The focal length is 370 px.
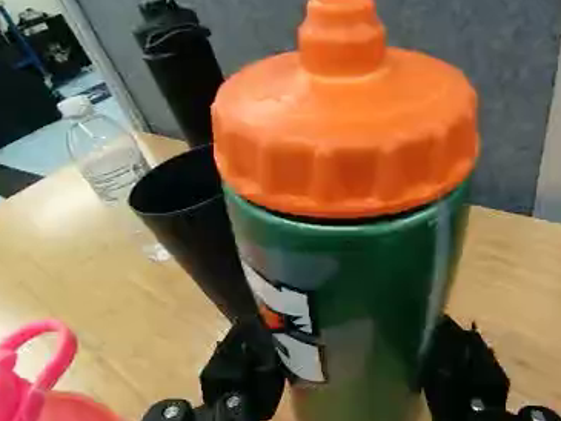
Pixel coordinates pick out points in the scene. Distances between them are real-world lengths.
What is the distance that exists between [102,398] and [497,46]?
506 mm

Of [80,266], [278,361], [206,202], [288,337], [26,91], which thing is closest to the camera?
[288,337]

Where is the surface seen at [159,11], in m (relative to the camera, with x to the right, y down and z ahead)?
(-0.121, -0.203, 0.430)

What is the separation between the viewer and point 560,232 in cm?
33.5

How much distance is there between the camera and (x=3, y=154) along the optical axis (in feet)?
12.830

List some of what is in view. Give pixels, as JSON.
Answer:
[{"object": "green bottle", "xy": [355, 300]}]

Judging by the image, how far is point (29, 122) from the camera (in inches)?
164.91

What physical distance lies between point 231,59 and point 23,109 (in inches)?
168.89

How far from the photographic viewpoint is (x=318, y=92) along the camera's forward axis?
0.255ft

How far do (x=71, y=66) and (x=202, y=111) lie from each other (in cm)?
613.2

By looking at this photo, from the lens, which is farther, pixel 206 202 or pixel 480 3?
pixel 480 3

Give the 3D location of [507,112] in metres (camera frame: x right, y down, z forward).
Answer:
(0.235, -0.103, 0.355)

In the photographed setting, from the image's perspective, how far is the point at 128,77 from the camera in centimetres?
88.6

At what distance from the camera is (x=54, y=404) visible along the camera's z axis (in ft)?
0.644

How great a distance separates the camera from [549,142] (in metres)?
0.339

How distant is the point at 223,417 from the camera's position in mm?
118

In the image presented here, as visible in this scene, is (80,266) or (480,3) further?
(80,266)

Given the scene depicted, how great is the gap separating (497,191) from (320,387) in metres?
0.390
